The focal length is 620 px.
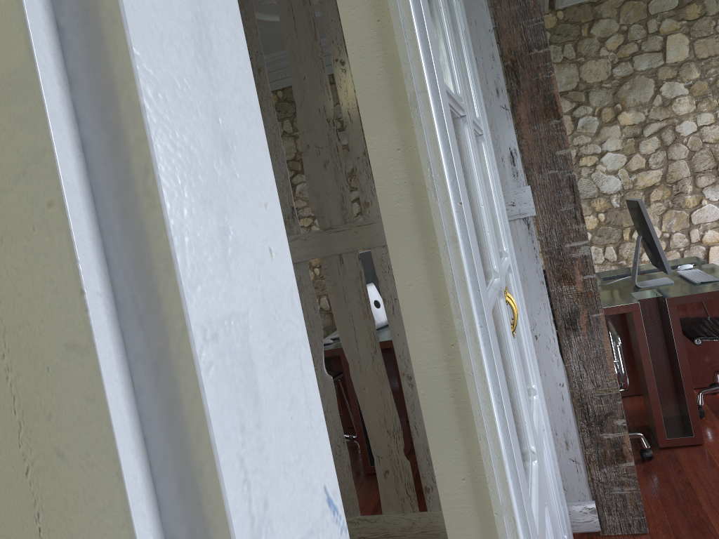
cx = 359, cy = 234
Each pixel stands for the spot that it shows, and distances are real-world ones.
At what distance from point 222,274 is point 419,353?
81cm

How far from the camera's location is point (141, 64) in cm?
20

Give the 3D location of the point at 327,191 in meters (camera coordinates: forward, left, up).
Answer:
(2.64, 0.14, 0.18)

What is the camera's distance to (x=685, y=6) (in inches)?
188

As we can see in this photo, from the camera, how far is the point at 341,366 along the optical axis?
438cm

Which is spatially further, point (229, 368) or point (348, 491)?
point (348, 491)

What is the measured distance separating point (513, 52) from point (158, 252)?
7.85 feet

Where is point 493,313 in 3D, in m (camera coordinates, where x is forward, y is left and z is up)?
(1.36, -0.30, -0.17)

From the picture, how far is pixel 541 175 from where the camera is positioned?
7.85 feet

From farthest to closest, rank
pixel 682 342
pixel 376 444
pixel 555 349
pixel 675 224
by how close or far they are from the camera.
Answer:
1. pixel 675 224
2. pixel 682 342
3. pixel 376 444
4. pixel 555 349

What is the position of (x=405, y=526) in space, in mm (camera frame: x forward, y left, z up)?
(2634, -195, -1235)

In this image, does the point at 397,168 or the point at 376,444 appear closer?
the point at 397,168

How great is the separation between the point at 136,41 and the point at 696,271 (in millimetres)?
3868

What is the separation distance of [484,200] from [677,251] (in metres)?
4.04

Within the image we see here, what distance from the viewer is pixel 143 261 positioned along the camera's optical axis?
0.67ft

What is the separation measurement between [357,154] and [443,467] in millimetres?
1749

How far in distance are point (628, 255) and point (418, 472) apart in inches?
106

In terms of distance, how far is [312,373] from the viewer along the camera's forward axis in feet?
0.95

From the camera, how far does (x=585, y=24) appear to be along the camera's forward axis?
4973 millimetres

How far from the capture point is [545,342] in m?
2.44

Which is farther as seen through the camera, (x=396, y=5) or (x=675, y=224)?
(x=675, y=224)

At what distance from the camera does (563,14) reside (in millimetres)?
5023

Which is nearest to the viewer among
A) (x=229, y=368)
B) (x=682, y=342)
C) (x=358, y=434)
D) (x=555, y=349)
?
(x=229, y=368)
